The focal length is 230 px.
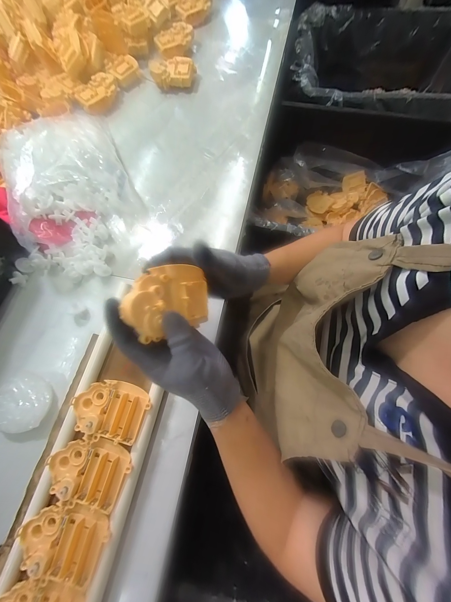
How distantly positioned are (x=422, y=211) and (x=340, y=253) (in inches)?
3.37

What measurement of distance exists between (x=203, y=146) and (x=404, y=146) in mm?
606

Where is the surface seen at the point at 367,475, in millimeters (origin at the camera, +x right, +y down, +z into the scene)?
(113, 139, 182)

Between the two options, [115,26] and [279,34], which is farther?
[279,34]

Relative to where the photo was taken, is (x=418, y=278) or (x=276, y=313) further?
(x=276, y=313)

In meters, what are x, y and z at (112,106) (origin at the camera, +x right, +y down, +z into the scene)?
(-0.277, -0.477, 0.561)

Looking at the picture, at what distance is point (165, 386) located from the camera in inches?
8.66

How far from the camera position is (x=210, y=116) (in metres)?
0.528

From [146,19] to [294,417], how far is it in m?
0.919

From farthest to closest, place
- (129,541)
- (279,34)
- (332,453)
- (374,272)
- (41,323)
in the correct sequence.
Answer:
(279,34) > (41,323) > (129,541) > (374,272) > (332,453)

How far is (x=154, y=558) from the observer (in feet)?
0.963

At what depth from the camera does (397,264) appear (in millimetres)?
213

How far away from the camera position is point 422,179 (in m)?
0.641

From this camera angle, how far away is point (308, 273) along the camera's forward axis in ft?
1.055

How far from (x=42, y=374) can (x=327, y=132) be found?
919 millimetres

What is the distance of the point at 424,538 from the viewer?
0.142 metres

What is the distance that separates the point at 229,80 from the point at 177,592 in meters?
1.020

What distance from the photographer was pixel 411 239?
219 mm

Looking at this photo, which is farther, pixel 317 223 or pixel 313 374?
pixel 317 223

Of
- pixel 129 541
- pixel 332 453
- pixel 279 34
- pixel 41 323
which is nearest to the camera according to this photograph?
pixel 332 453

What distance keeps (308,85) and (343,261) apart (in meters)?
0.706

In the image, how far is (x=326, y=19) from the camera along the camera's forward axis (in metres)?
0.793

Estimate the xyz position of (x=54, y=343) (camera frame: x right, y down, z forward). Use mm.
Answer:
(-285, 70, 381)
